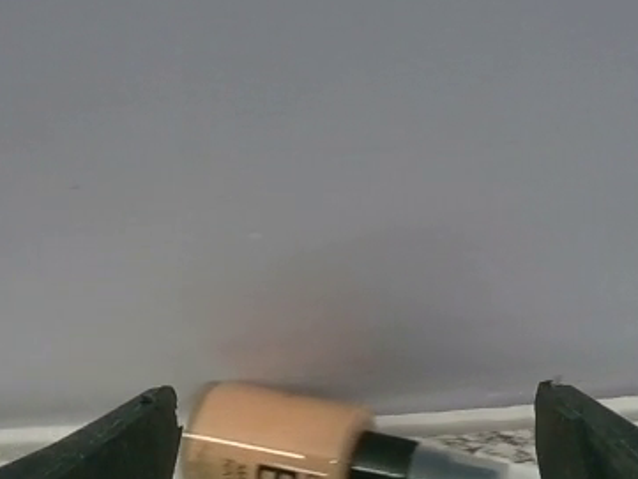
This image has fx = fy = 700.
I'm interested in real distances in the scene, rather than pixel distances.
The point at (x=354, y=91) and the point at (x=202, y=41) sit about 2.7 centimeters from each other.
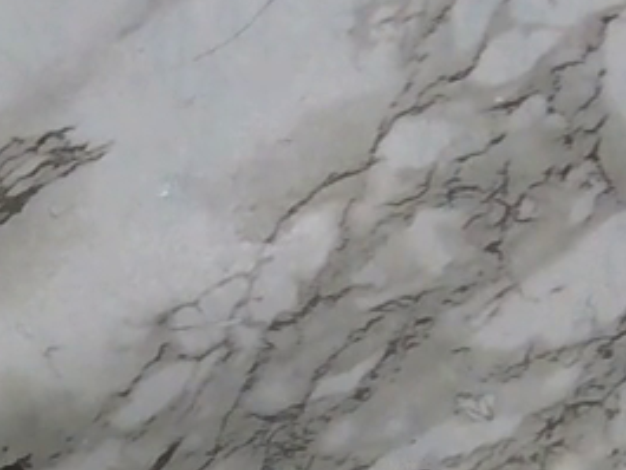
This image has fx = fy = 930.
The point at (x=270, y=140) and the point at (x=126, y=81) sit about 3.9 centimeters from each other.
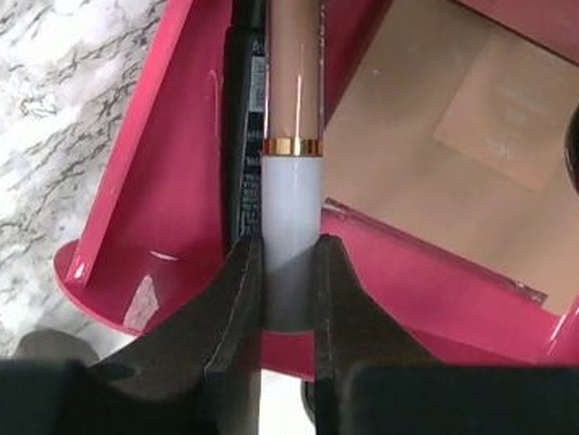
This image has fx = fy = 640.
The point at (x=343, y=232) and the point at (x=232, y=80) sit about 5.8 centimeters from each other.
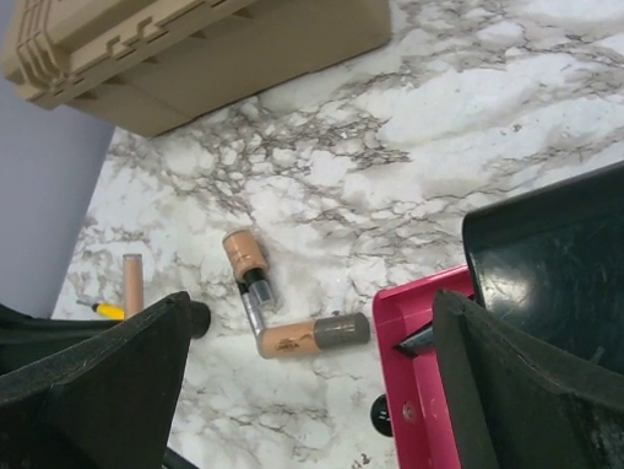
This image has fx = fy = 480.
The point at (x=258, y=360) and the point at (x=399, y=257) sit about 19.4 centimeters from each other.
